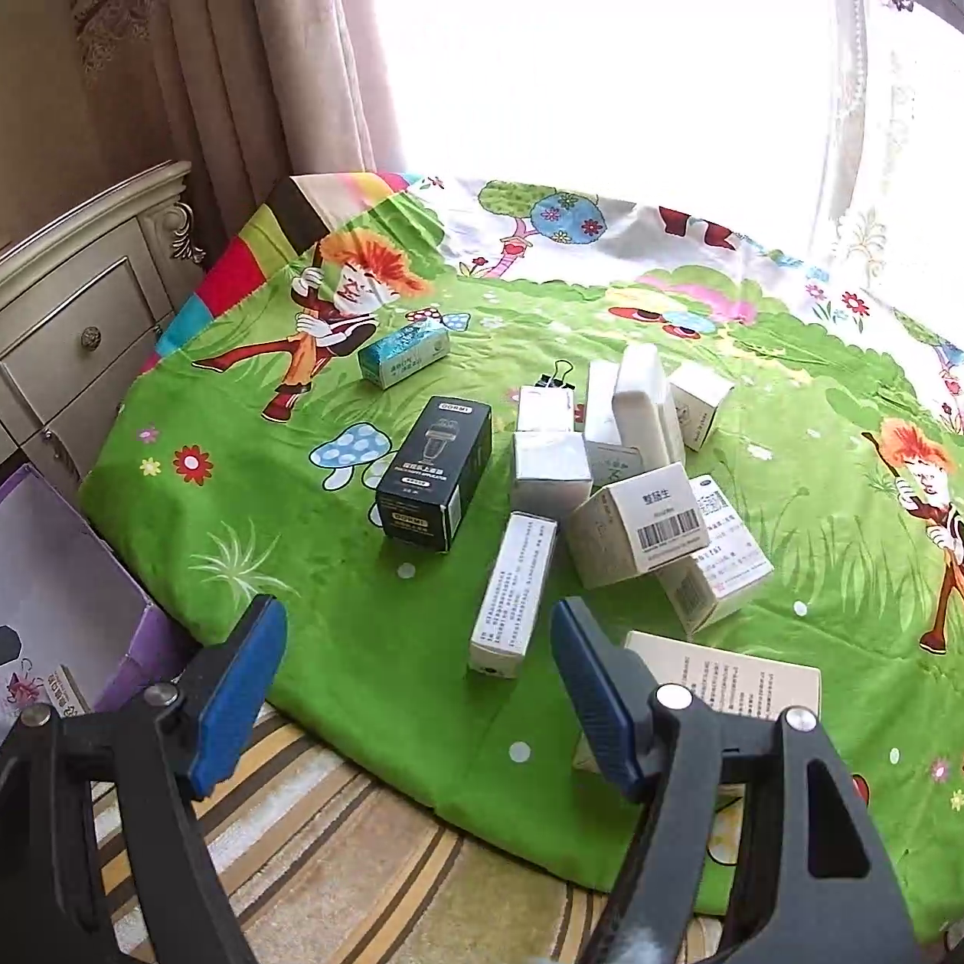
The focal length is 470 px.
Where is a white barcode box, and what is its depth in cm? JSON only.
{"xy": [520, 572], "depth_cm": 20.6}
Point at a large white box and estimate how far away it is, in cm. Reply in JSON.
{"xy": [716, 579], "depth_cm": 17.9}
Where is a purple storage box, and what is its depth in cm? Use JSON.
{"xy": [31, 568], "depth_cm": 39.0}
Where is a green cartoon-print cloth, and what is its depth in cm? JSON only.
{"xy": [230, 482], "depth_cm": 30.7}
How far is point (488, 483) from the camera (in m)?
0.284
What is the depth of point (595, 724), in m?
0.076
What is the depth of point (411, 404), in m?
0.345
